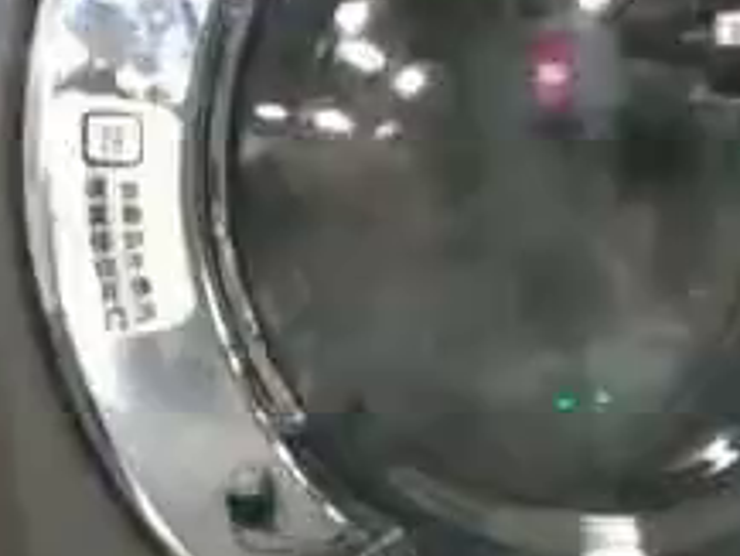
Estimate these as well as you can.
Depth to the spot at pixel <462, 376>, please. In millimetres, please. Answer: The camera is 577 millimetres from the spot at pixel <462, 376>.
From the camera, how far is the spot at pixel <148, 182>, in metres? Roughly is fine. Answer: 0.52 metres or so.
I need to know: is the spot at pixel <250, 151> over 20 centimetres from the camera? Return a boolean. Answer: True
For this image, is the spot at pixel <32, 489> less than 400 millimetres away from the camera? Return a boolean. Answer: False
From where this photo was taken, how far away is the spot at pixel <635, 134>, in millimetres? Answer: Looks like 563 millimetres.
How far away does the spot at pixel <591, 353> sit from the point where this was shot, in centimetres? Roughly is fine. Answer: The depth is 58 centimetres.
